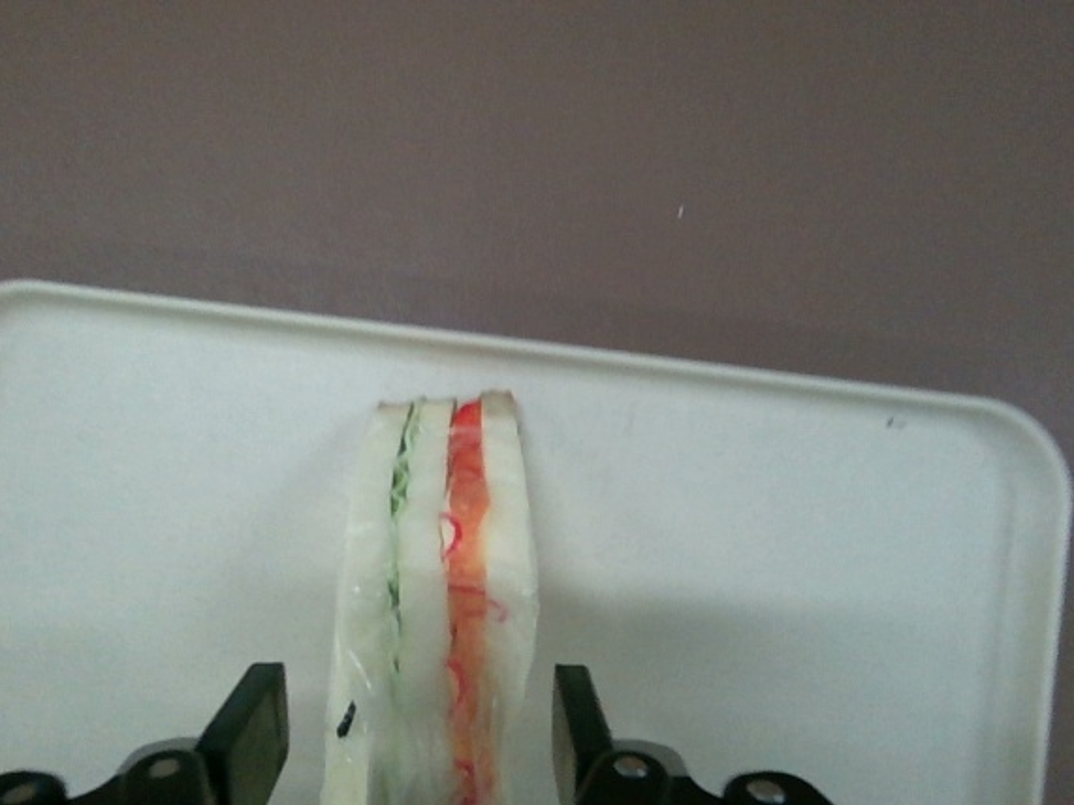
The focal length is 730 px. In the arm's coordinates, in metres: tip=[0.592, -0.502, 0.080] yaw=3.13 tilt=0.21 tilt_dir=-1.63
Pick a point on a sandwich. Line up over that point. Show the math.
Sandwich: at (435, 642)
Spot straight below the gripper: (430, 662)
Gap right in the image ≈ 0.001 m
Gap up in the image ≈ 0.005 m
Image right, in the arm's axes = (cos(yaw), sin(yaw)) = (cos(3.13), sin(3.13)) = (-1.000, 0.012)
Image up, in the arm's axes = (-sin(yaw), cos(yaw)) = (-0.012, -1.000)
Move = gap right · image right + gap up · image up = 0.001 · (-1.000, 0.012) + 0.005 · (-0.012, -1.000) = (-0.001, -0.005) m
Goal = tip + move = (0.592, -0.502) + (-0.001, -0.005) = (0.591, -0.507) m
Length of the move = √((-0.001)² + (-0.005)²) = 0.005 m
Lined up already (within 0.02 m)? 0.005 < 0.02, so yes
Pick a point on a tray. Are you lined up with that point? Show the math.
Tray: at (115, 489)
Spot straight below the gripper: (430, 662)
Gap right in the image ≈ -0.108 m
Gap up in the image ≈ 0.048 m
Image right, in the arm's axes = (cos(yaw), sin(yaw)) = (cos(3.13), sin(3.13)) = (-1.000, 0.012)
Image up, in the arm's axes = (-sin(yaw), cos(yaw)) = (-0.012, -1.000)
Move = gap right · image right + gap up · image up = -0.108 · (-1.000, 0.012) + 0.048 · (-0.012, -1.000) = (0.107, -0.049) m
Goal = tip + move = (0.592, -0.502) + (0.107, -0.049) = (0.699, -0.551) m
Length of the move = √(0.107² + (-0.049)²) = 0.118 m
Lined up (within 0.02 m)? 0.118 ≥ 0.02, so no
